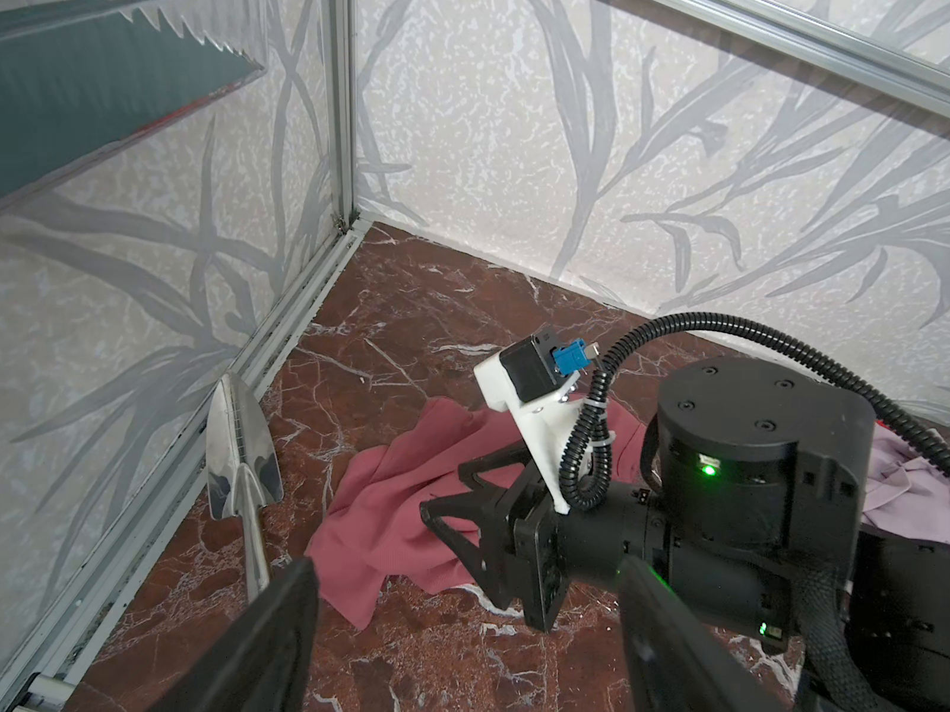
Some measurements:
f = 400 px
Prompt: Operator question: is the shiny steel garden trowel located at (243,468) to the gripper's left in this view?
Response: yes

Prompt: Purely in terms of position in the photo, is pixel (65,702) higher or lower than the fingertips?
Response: lower

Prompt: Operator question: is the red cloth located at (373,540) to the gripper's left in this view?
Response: yes

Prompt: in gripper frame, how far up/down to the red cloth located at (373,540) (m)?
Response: 0.224 meters down

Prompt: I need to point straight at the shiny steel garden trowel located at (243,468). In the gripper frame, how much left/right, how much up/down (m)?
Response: 0.233 meters left, 0.196 meters down

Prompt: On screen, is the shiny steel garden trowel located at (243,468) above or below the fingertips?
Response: above

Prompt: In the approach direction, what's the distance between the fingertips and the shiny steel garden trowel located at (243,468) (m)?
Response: 0.262 meters

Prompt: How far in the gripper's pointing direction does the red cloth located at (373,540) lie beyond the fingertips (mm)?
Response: 200 millimeters

